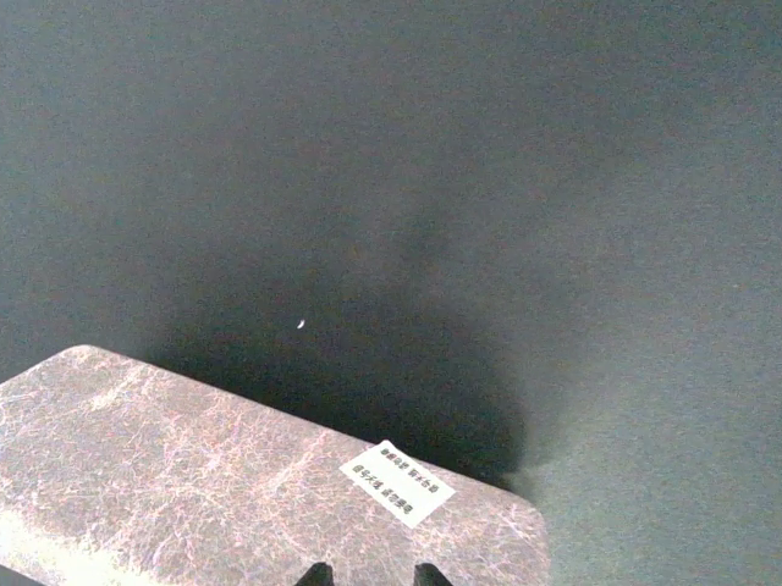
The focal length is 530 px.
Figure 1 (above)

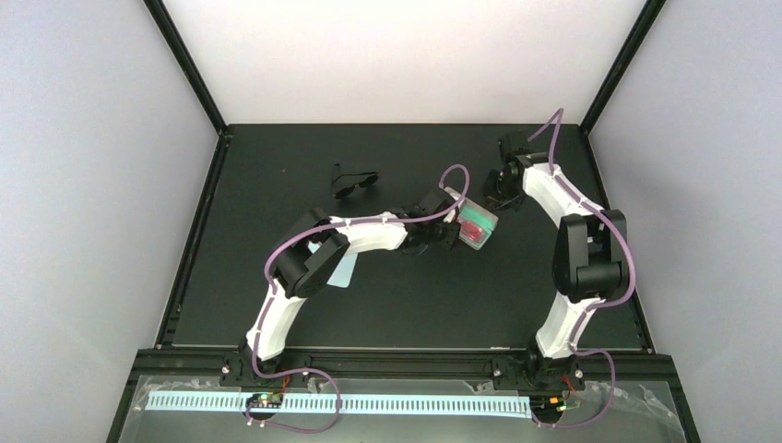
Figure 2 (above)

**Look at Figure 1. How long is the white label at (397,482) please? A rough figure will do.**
~1 inch

